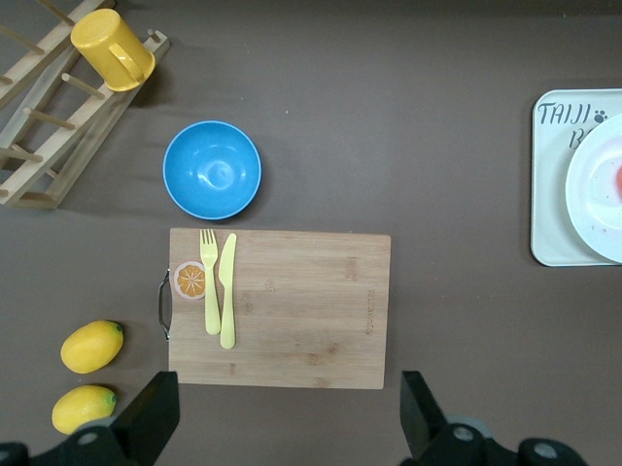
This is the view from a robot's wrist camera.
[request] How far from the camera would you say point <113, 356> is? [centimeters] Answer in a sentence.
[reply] Its depth is about 55.3 cm.
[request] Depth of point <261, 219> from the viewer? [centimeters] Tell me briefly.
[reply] Close to 57.3 cm.
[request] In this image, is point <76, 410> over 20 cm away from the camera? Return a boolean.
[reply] true
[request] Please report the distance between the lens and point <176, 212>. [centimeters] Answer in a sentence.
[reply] The camera is 57.1 cm from point <176, 212>.
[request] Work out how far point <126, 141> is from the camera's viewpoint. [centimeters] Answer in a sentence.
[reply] Its depth is about 56.4 cm.
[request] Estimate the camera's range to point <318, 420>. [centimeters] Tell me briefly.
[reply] Maybe 59.0 cm.
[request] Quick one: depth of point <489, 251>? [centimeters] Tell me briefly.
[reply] Roughly 57.9 cm from the viewpoint.
